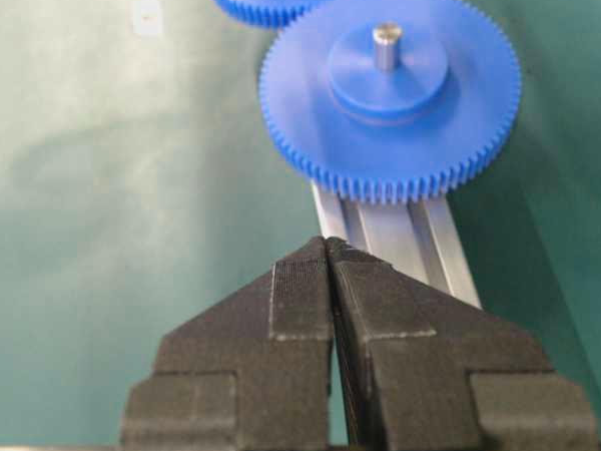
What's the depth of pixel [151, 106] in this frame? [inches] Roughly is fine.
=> 15 in
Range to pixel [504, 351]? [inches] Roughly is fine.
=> 3 in
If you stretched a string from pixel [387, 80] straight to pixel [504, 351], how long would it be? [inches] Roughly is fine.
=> 9 in
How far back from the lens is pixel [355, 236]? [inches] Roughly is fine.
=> 12 in
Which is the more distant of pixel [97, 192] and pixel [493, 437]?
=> Pixel [97, 192]
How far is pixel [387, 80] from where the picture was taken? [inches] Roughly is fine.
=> 11 in
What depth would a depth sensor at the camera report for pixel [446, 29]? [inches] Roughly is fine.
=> 12 in
